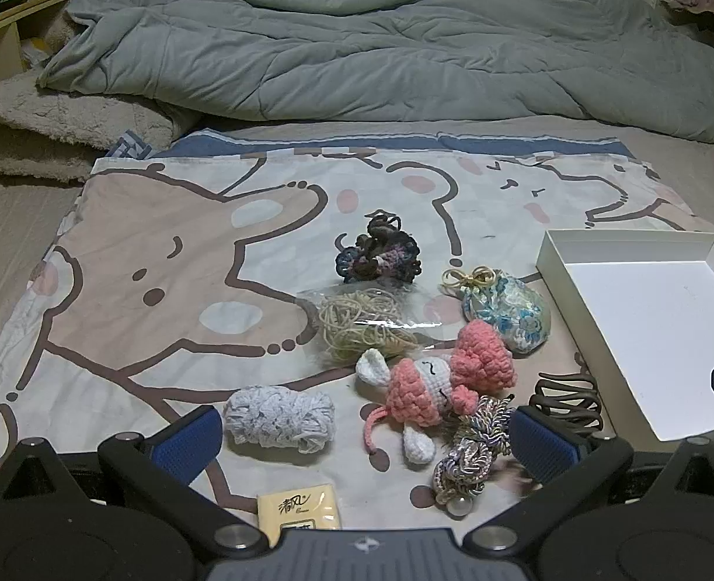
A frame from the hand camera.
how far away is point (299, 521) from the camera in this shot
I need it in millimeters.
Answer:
I'd say 249 mm.
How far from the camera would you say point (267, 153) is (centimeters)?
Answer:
About 60.5 cm from the camera.
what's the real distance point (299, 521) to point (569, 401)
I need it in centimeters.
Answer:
Somewhere around 23.2 cm.
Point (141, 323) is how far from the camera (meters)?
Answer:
0.400 m from the camera.
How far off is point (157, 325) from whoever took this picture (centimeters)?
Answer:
39.9 cm, roughly.
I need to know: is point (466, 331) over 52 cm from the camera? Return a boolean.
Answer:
False
